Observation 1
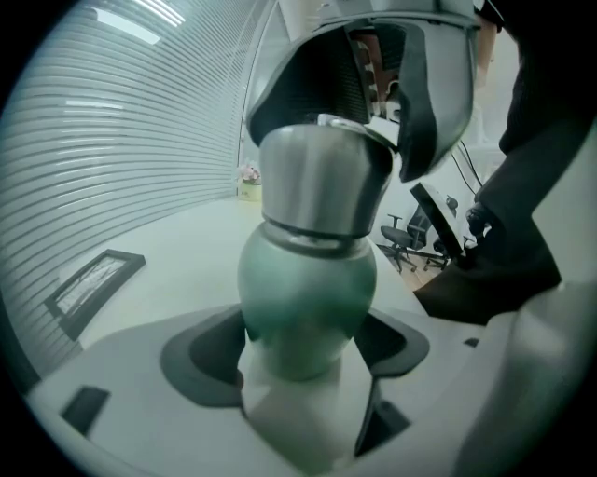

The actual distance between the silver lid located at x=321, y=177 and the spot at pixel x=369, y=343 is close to 4.4 inches.
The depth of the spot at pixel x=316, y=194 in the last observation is 2.1 inches.
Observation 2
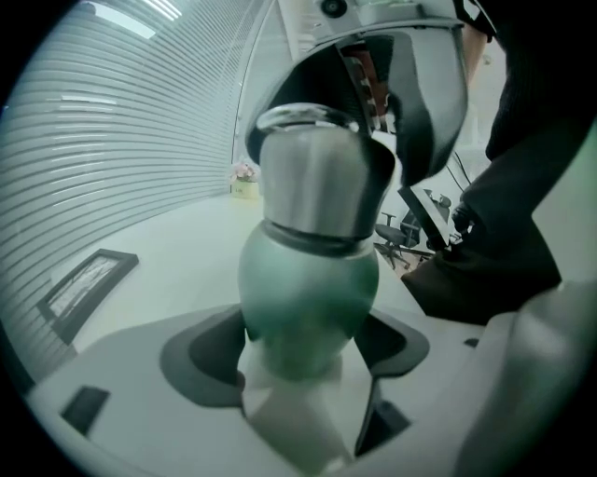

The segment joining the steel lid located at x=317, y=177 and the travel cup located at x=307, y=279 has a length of 1.6 inches.
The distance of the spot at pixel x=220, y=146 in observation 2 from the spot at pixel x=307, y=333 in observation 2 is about 30.0 inches.
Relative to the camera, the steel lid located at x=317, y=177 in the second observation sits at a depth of 1.9 inches.
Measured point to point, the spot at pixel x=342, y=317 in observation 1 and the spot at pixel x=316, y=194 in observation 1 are 2.4 inches apart.
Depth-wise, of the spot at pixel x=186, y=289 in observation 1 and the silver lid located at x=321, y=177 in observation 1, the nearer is the silver lid located at x=321, y=177 in observation 1.
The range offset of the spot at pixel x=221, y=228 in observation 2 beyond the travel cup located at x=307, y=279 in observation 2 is 9.3 inches.
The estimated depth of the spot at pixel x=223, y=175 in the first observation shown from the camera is 23.5 inches.
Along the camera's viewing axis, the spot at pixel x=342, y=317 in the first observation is 2.5 inches out.
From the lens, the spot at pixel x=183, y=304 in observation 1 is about 4.5 inches away.
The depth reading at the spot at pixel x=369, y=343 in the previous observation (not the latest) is 3.2 inches.
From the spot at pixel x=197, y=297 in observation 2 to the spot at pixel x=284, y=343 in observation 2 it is 4.5 inches.
